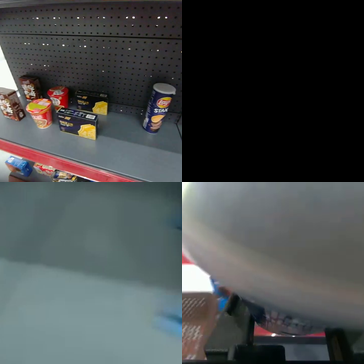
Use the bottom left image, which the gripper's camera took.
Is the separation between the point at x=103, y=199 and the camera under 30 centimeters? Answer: No
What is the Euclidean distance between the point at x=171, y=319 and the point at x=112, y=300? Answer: ~4.7 centimeters
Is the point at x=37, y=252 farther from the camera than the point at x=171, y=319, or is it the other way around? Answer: The point at x=37, y=252
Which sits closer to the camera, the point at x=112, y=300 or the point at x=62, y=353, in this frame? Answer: The point at x=62, y=353
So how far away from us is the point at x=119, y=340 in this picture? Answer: ~29.4 centimeters
